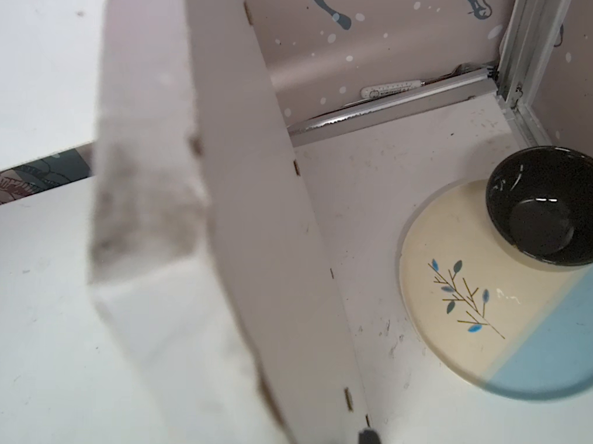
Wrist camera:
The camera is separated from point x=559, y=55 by 43 cm.
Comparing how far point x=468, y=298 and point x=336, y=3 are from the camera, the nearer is point x=468, y=298.
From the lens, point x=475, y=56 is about 52 cm away.
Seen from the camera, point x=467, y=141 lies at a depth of 45 cm.
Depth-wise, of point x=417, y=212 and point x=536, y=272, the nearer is point x=536, y=272.
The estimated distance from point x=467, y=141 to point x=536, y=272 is 16 cm.
